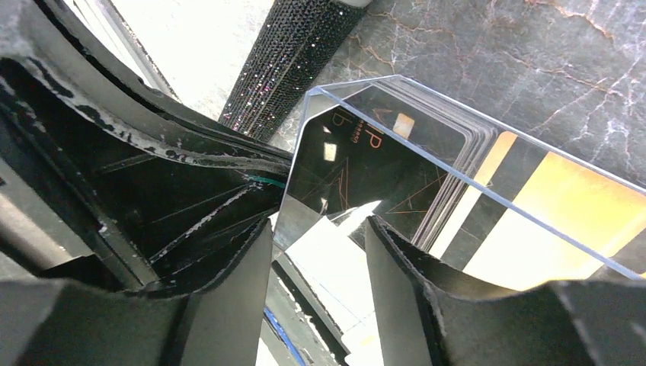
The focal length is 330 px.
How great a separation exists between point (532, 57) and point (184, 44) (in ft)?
0.929

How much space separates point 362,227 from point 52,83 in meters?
0.125

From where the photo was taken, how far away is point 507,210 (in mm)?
148

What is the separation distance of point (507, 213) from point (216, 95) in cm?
24.6

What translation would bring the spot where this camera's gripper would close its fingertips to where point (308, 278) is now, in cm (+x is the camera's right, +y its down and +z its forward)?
(-1.0, 6.6, 13.9)

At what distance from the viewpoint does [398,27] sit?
16.1 cm

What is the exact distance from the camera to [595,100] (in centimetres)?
12.0

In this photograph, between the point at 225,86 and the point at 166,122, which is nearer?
the point at 166,122

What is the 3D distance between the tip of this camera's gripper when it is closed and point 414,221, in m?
0.045

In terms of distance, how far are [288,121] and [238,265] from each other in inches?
6.47

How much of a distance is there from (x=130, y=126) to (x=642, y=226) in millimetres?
170

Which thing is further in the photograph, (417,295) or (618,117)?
(618,117)

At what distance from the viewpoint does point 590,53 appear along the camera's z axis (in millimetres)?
116

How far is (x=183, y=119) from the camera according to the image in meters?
0.111

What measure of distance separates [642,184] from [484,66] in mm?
72

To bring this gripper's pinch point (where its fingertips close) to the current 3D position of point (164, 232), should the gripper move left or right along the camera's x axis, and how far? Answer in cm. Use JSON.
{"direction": "left", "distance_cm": 5.3}

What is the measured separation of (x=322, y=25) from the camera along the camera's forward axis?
0.147 m

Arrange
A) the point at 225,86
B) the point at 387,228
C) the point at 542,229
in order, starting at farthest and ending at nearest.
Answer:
the point at 225,86 → the point at 542,229 → the point at 387,228

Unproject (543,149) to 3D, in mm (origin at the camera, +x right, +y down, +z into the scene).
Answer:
(89, -14, 130)

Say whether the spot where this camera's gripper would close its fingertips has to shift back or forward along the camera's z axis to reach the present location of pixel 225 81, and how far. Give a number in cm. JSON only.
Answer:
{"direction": "forward", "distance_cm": 12.7}

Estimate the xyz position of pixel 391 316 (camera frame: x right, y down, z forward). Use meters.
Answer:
(0.020, 0.038, 0.094)

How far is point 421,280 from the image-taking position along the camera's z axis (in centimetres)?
7.6

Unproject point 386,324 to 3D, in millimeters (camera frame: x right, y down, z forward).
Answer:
(20, 42, 100)

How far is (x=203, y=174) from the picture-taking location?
0.376 feet

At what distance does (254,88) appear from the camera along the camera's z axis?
0.191 meters

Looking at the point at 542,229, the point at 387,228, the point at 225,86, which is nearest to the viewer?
the point at 387,228

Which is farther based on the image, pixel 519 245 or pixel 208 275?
pixel 519 245
